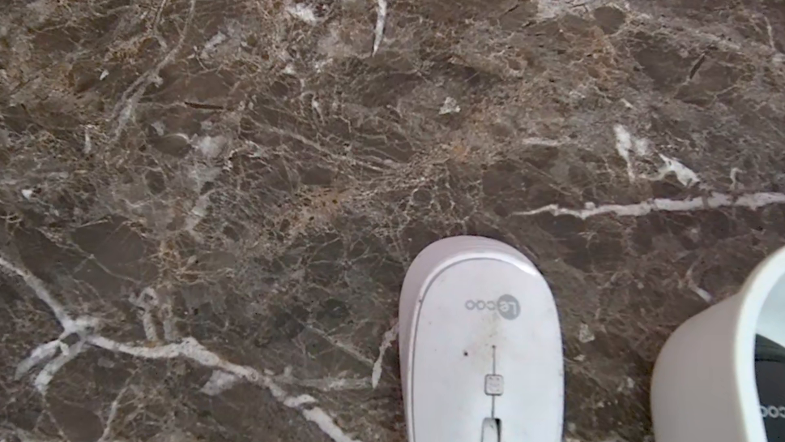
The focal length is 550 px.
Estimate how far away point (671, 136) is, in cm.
25.9
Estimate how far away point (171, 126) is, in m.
0.239
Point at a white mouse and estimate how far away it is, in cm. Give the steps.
Location: (482, 365)
Edges: (402, 380), (563, 372)
Apparent span = √((563 - 402)² + (380 - 372)²) = 161 px
Actual span ≈ 5.8 cm
Depth = focal length · actual span / apparent span = 550 · 5.8 / 161 = 19.8 cm
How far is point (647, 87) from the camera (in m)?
0.266
